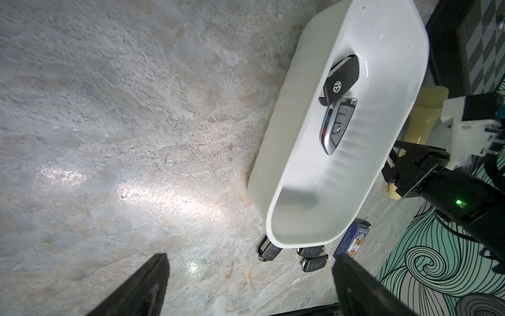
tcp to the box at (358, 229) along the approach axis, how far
22 cm
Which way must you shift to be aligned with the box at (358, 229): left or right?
right
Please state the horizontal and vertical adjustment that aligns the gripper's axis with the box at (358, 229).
24 cm right; 22 cm down
